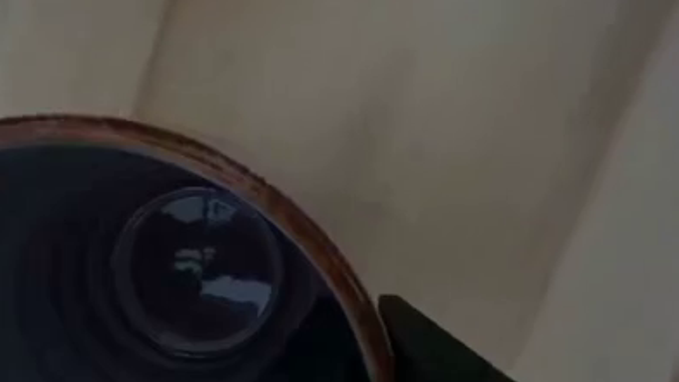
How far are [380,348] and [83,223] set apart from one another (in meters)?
0.09

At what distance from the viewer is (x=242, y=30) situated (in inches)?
6.80

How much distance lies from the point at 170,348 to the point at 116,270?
2.6cm

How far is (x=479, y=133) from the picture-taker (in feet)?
0.56

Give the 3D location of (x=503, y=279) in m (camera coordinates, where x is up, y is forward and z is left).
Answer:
(-0.028, 0.174, -0.051)

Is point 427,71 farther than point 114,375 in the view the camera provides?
Yes

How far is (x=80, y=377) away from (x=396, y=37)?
0.13m

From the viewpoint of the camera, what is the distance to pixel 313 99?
173mm

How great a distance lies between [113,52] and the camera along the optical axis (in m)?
0.17

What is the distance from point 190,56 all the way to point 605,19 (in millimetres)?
123

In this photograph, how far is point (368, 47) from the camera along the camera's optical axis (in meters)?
0.17

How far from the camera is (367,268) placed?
176 mm

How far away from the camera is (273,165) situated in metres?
0.17

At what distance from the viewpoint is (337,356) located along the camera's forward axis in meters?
0.08

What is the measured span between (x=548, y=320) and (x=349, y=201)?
72mm

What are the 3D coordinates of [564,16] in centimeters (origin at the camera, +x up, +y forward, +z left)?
(5.0, 16.9, -6.5)

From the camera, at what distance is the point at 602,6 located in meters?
0.17

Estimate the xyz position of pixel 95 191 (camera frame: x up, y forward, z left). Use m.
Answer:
(0.000, 0.133, 0.059)

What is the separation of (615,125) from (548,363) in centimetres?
7.6

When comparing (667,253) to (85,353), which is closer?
(85,353)

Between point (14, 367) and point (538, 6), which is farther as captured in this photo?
point (538, 6)
